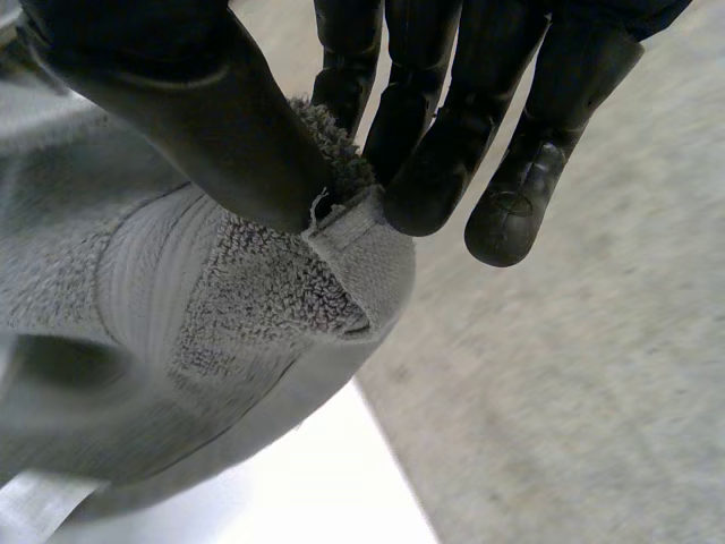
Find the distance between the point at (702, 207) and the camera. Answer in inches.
Its depth is about 19.8 in.
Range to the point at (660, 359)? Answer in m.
0.510 m.
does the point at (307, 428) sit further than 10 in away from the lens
Yep
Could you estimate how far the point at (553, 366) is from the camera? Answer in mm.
563 mm, roughly.
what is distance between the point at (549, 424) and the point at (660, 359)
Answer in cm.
That's roughly 15.0 cm.
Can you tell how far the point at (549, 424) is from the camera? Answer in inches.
I'd say 22.1 in.
